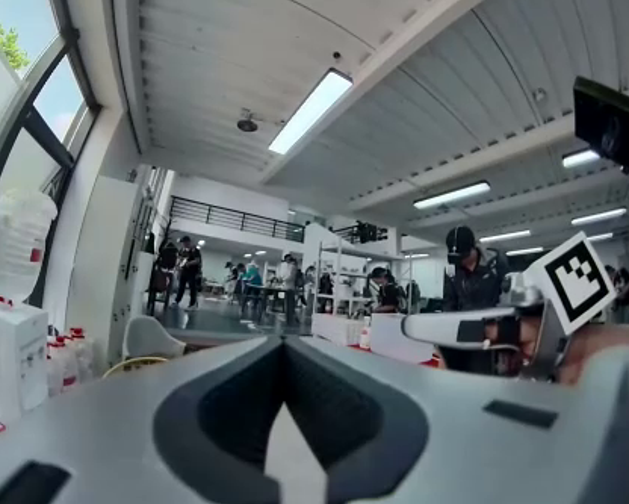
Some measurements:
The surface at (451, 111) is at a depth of 1.91 m.
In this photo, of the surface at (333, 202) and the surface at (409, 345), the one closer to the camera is the surface at (409, 345).
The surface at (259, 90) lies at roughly 1.79 m from the camera.
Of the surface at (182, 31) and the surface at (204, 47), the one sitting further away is the surface at (204, 47).
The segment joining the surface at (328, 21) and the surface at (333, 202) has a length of 3.25 m.
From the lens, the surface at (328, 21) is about 1.14 m away.
